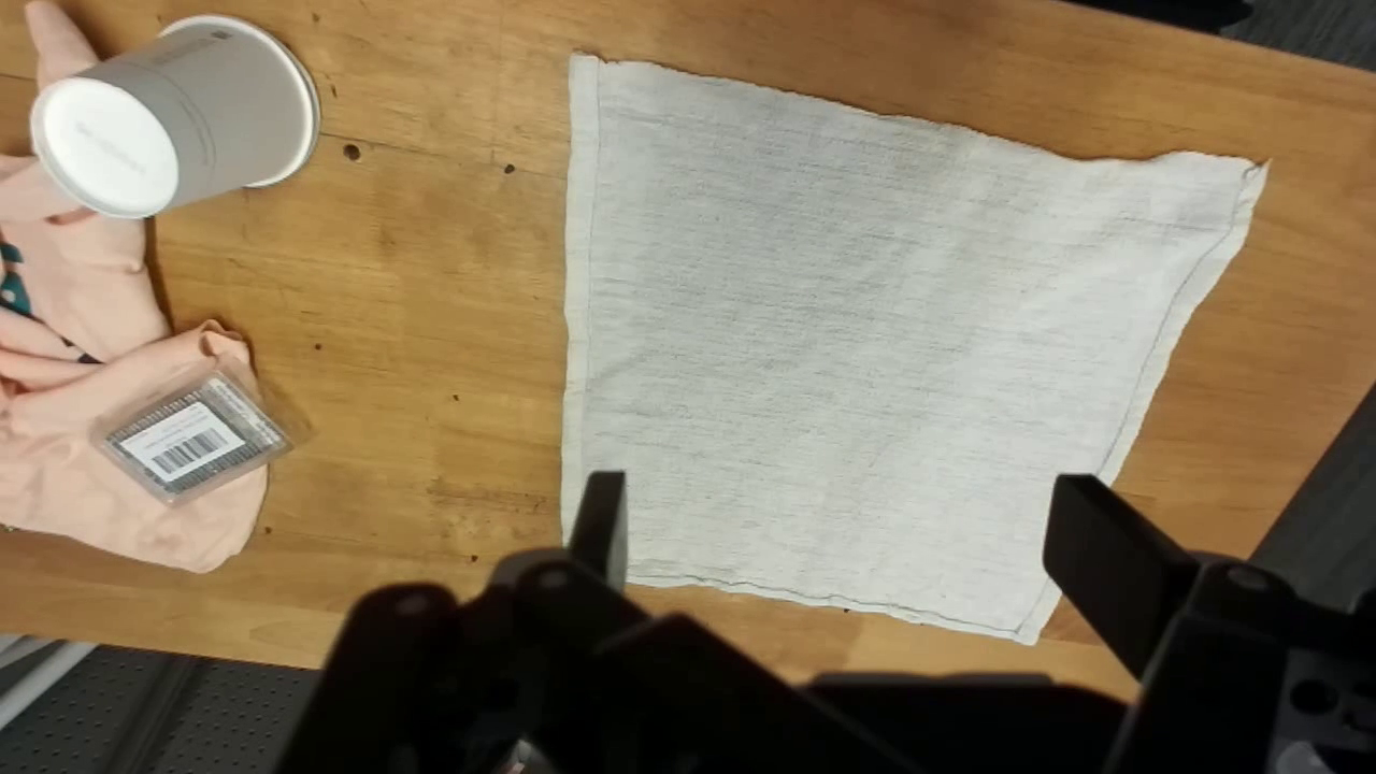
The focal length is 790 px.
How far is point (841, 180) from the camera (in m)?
0.469
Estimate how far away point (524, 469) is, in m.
0.589
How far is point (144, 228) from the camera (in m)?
0.484
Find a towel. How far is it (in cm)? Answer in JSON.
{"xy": [860, 321], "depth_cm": 51.9}
